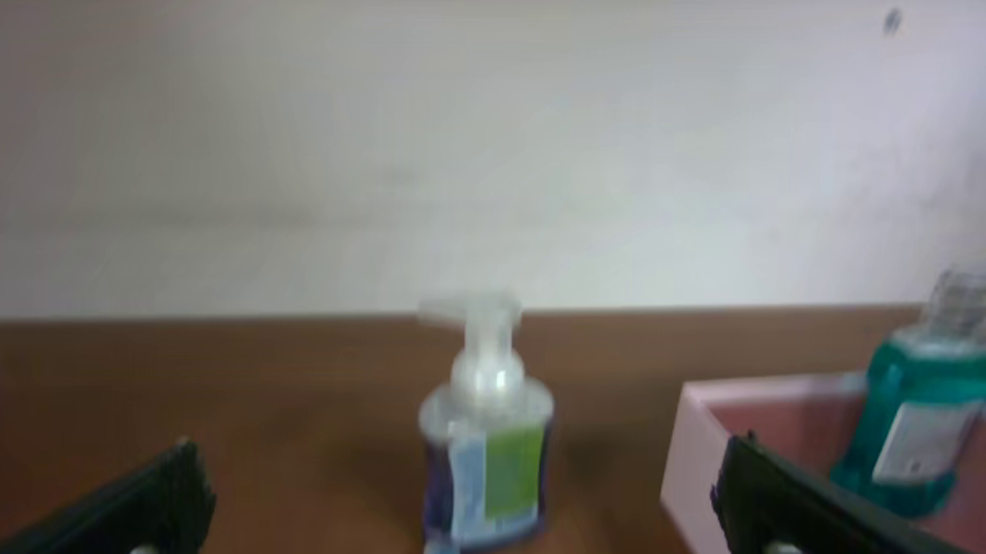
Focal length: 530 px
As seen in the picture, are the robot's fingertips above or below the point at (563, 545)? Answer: above
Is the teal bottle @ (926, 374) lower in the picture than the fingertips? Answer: no
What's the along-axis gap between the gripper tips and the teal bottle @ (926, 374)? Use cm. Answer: 17.9 centimetres
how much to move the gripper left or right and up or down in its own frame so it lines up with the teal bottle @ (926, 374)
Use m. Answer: right by 0.268 metres; down by 0.111 metres
